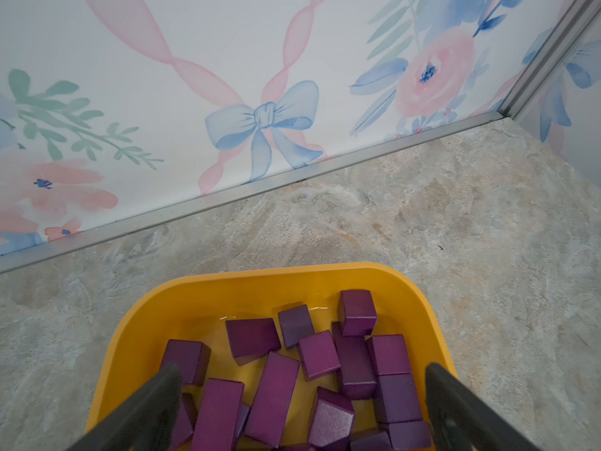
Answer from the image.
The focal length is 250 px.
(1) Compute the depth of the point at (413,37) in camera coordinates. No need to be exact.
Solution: Approx. 0.32 meters.
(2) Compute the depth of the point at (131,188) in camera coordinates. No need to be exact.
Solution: Approx. 0.30 meters.
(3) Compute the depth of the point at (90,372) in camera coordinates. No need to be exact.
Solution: Approx. 0.23 meters.
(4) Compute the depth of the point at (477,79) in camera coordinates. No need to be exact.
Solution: Approx. 0.42 meters.
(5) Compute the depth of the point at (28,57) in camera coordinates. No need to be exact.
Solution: Approx. 0.19 meters.
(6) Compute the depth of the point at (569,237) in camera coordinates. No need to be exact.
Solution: Approx. 0.33 meters.
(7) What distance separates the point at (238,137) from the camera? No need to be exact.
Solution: Approx. 0.31 meters.
